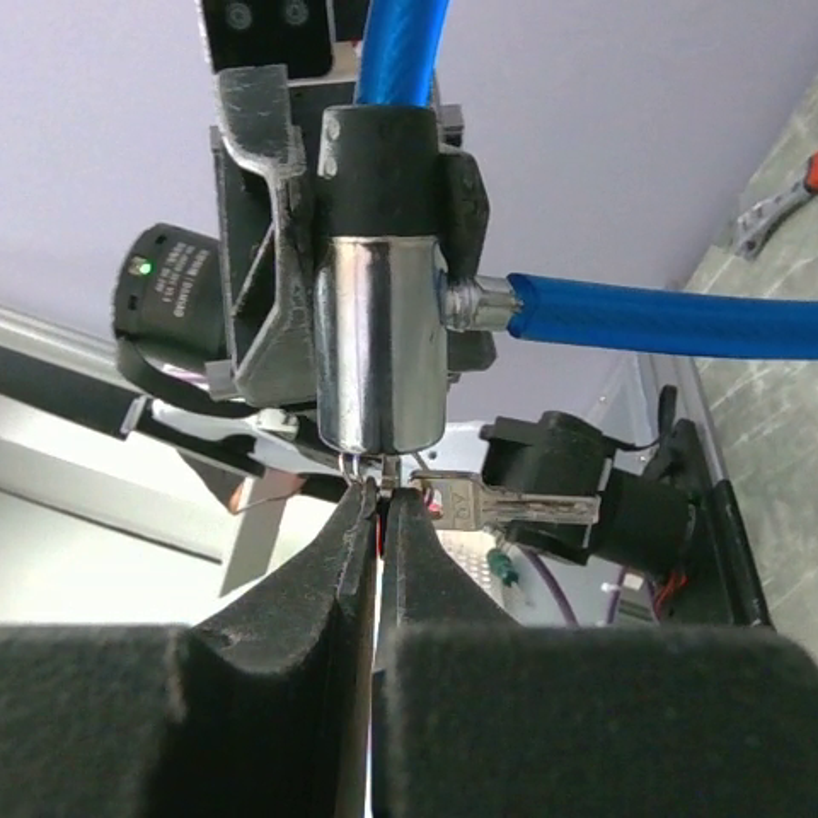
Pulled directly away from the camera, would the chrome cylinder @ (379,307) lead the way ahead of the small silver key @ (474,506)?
No
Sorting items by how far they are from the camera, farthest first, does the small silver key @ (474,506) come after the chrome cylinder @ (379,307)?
No
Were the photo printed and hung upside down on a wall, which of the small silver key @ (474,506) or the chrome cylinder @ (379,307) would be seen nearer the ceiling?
The small silver key
